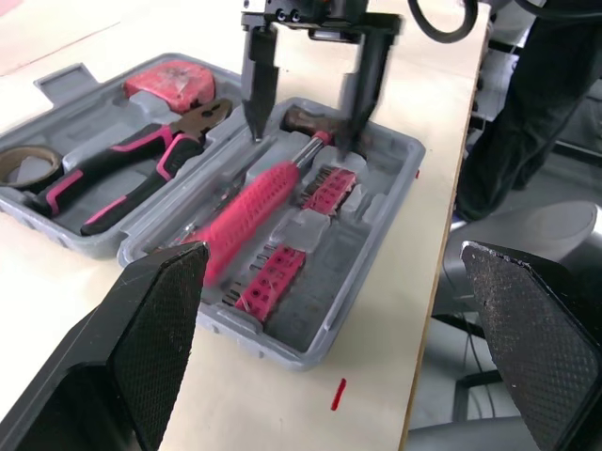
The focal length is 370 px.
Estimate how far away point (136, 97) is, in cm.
28.4
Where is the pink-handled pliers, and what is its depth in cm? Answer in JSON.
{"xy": [136, 152], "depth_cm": 24.4}
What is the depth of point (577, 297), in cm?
6.6
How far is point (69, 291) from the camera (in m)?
0.188
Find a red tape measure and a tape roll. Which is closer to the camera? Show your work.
Red tape measure: at (174, 75), depth ≈ 30.2 cm
Tape roll: at (23, 163), depth ≈ 23.0 cm
Depths: 23.0 < 30.2
Answer: tape roll
